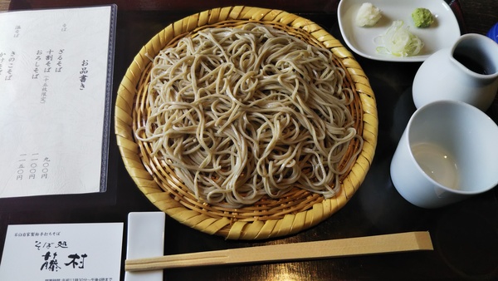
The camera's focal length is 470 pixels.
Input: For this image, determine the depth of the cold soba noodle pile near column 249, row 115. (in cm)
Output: Approximately 39.3 centimeters.
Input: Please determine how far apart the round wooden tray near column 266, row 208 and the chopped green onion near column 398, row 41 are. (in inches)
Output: Approximately 8.3 inches.
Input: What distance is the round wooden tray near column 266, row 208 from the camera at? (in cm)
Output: Approximately 38.3 centimeters.
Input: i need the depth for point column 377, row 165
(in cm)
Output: Approximately 42.0 centimeters.
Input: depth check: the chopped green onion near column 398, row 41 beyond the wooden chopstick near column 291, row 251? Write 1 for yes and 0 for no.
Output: 1
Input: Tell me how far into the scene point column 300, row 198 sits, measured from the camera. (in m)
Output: Approximately 0.390 meters.
